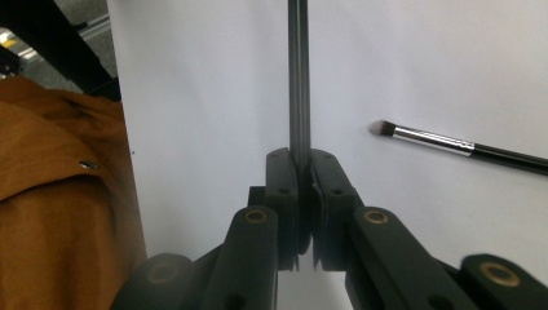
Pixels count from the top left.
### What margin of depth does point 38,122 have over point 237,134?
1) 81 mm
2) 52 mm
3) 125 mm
2

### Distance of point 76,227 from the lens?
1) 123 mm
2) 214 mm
2

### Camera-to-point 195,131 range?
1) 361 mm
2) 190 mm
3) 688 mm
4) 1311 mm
2

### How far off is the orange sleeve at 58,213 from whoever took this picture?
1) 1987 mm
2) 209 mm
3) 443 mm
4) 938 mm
2

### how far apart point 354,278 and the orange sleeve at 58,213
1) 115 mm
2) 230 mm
2

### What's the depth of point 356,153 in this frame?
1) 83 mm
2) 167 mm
2

